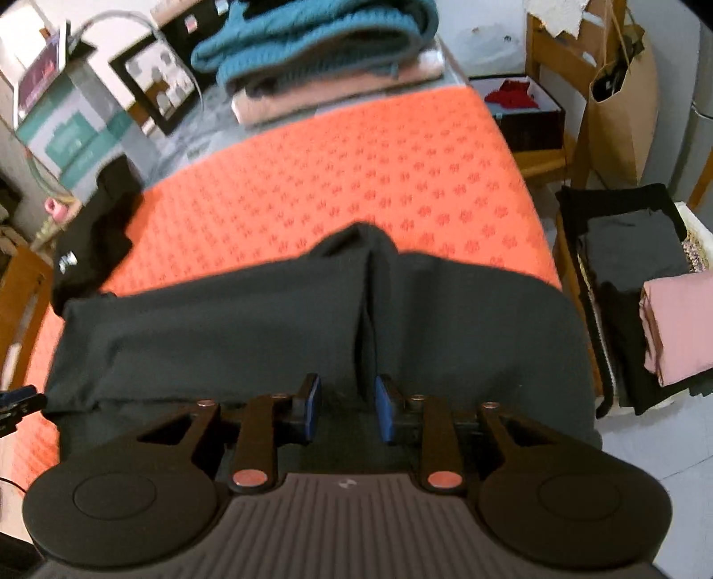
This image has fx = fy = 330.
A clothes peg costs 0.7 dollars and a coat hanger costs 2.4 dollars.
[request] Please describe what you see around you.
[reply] A dark garment is spread out on a table with a patterned cloth, just beyond my gripper. Folded fabrics are stacked at the far end, and more folded clothes sit off to the right. Wooden chairs and a paper bag are also in view.
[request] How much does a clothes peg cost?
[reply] A clothes peg costs 0.7 dollars.
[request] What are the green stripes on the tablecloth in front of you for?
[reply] It has paw prints, not green stripes.
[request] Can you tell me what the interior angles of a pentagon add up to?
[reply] The interior angles of a pentagon add up to 540 degrees.
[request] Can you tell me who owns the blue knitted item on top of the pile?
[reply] I can't tell who owns it just from looking at it.
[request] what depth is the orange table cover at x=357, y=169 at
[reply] 30.8 cm
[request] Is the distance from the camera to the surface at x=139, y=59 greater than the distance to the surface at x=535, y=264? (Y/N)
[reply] Y
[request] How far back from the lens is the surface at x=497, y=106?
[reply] 68.2 cm
